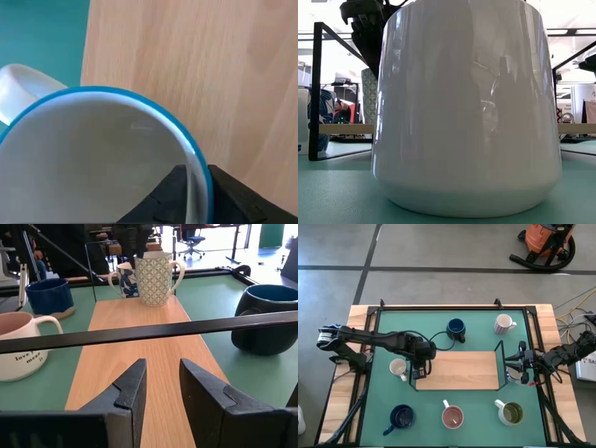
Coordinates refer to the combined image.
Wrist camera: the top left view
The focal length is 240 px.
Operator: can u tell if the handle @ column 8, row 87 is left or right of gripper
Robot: left
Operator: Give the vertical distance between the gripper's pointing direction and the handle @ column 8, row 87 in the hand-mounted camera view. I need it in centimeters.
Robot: up: 4.0
